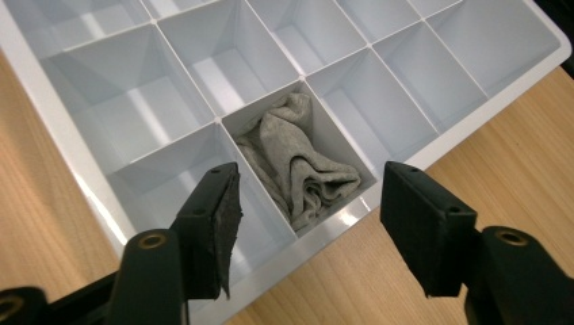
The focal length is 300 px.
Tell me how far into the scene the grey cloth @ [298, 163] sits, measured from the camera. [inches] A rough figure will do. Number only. 6
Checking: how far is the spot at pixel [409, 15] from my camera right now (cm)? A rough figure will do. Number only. 23
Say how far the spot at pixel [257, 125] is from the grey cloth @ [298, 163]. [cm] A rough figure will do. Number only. 5
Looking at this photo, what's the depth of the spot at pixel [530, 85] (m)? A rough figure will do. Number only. 0.19
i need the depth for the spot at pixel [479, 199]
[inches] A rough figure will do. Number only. 10
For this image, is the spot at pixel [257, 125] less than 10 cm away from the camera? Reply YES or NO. NO.
